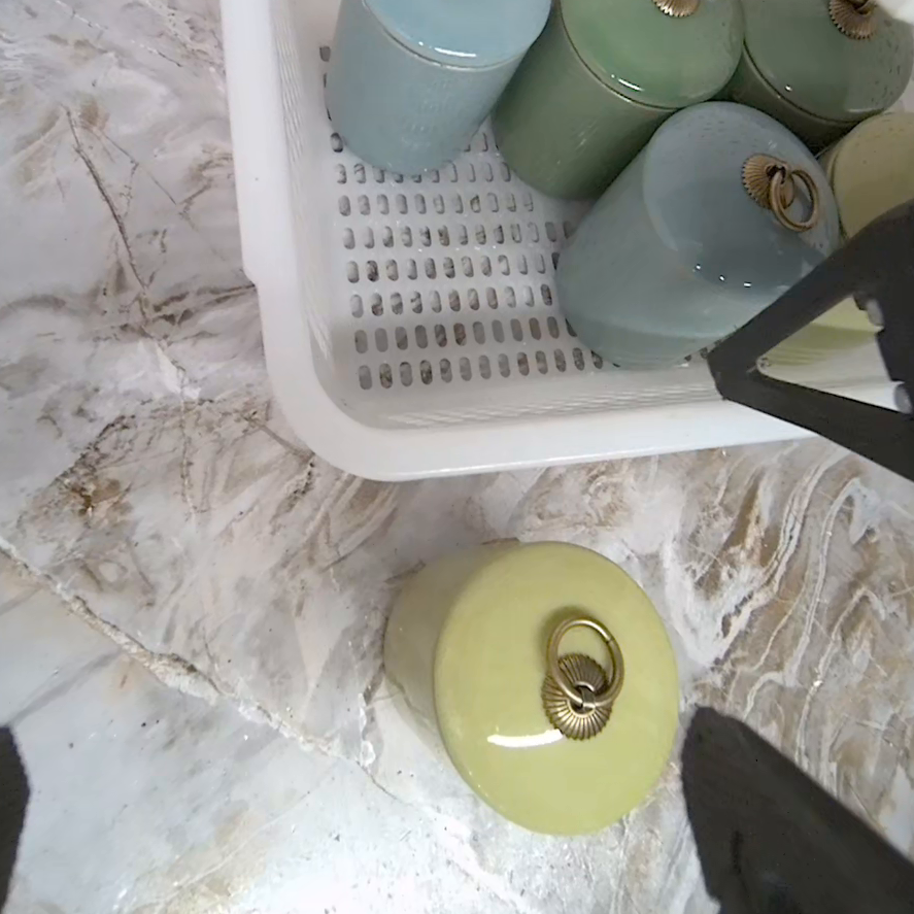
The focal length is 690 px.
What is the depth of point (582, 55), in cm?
26.6
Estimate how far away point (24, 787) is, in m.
0.10
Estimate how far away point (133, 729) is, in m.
0.27
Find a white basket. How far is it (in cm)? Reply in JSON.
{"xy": [430, 367], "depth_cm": 31.5}
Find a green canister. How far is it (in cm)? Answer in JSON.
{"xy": [636, 53], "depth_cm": 26.5}
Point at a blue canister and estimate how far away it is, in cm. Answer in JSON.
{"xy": [443, 10], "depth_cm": 24.9}
